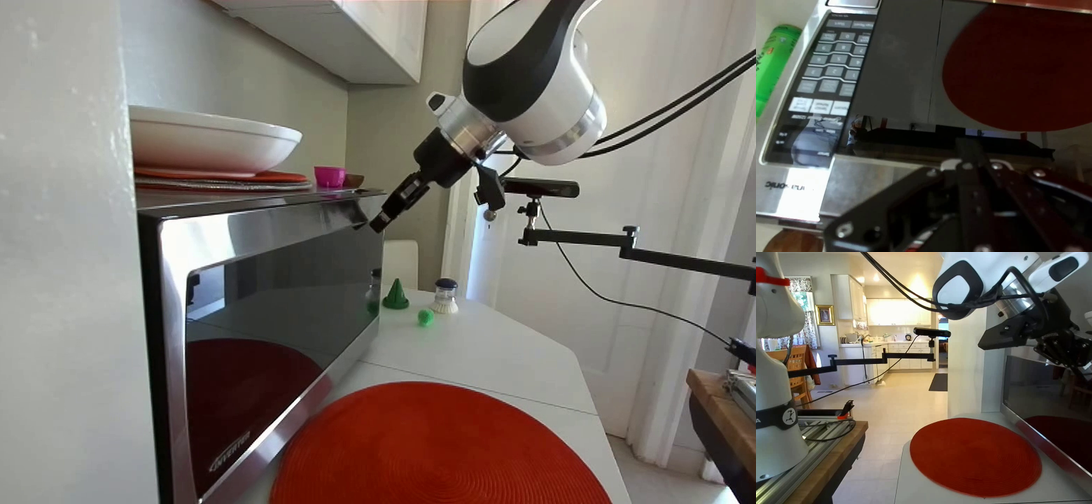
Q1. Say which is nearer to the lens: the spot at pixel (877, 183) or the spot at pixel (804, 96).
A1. spot at pixel (877, 183)

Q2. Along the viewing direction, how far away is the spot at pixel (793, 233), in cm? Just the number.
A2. 22.0

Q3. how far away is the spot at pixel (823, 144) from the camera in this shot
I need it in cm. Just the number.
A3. 21.2

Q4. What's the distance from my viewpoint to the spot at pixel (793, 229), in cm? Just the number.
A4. 20.5

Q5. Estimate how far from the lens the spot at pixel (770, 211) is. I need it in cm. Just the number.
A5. 18.4

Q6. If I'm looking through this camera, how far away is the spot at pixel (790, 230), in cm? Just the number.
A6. 21.1

